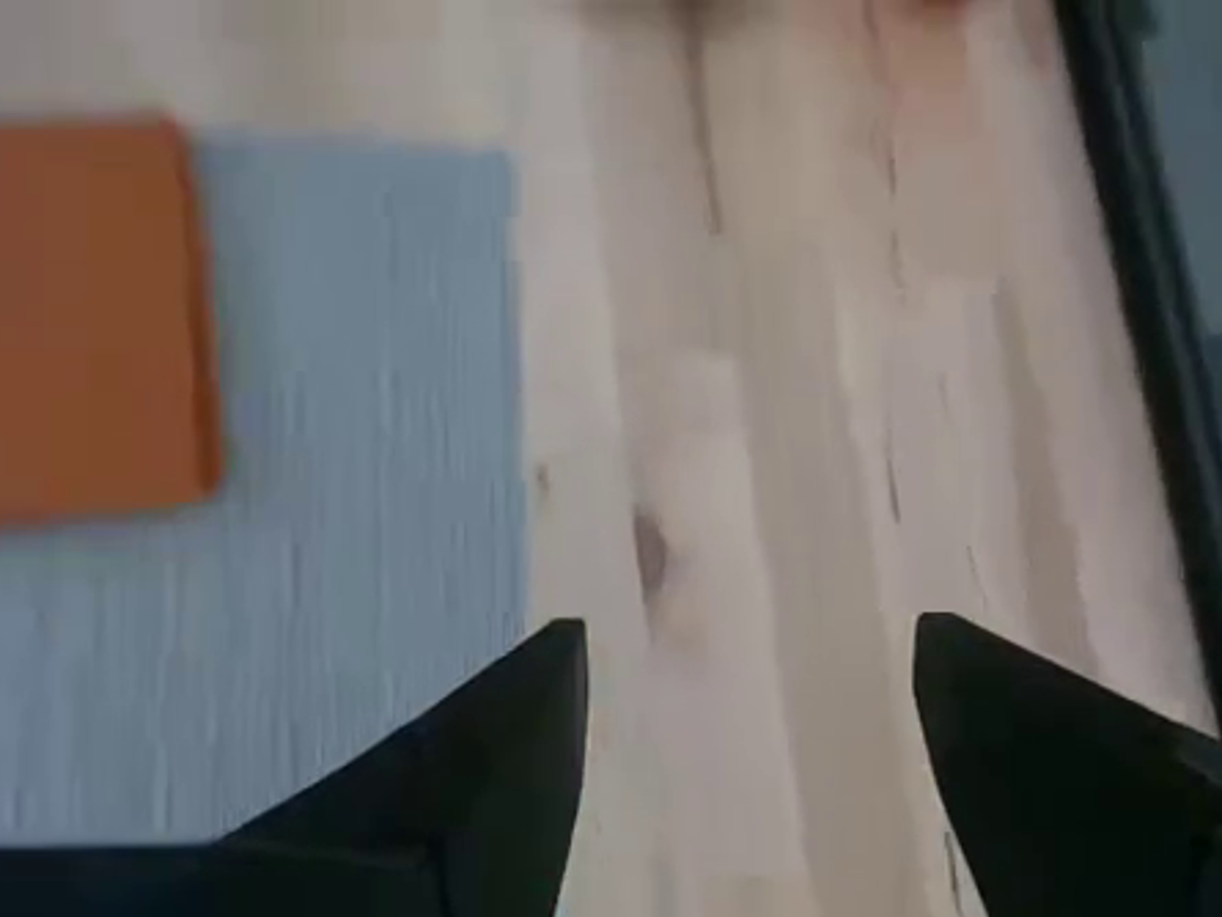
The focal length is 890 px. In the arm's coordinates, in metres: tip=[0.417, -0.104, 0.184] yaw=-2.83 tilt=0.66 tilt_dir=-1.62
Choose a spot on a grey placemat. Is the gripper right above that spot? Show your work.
Grey placemat: pixel (94, 682)
Going straight down, the gripper lands at: (540, 693)
Gap right in the image ≈ -0.127 m
Gap up in the image ≈ 0.001 m
Image right, in the arm's axes = (cos(yaw), sin(yaw)) = (cos(-2.83), sin(-2.83)) = (-0.952, -0.307)
Image up, in the arm's axes = (-sin(yaw), cos(yaw)) = (0.307, -0.952)
Move = gap right · image right + gap up · image up = -0.127 · (-0.952, -0.307) + 0.001 · (0.307, -0.952) = (0.121, 0.038) m
New position = tip + move = (0.417, -0.104) + (0.121, 0.038) = (0.538, -0.066) m
Length of the move = √(0.121² + 0.038²) = 0.127 m
Lined up (within 0.02 m)? 0.127 ≥ 0.02, so no
